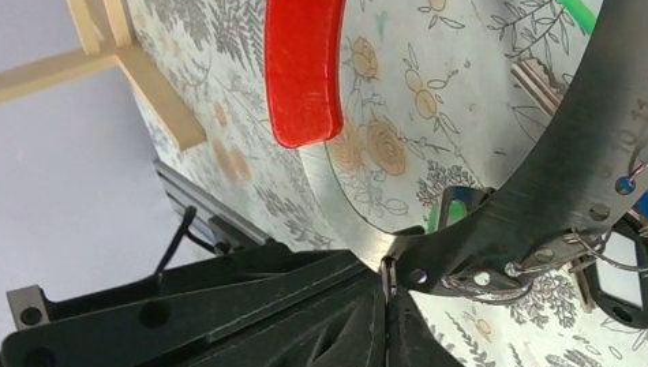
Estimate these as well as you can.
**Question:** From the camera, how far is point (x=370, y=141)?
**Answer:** I'd estimate 27.2 cm.

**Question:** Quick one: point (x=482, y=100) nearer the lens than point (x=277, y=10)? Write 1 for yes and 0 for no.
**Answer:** 0

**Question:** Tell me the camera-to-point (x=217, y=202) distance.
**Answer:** About 57.6 cm.

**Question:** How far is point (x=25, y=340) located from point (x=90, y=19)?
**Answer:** It's about 44.5 cm.

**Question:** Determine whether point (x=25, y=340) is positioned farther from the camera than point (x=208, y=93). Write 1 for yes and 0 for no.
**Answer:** 0

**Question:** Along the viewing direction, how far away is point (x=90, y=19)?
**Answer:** 55.8 cm or so.

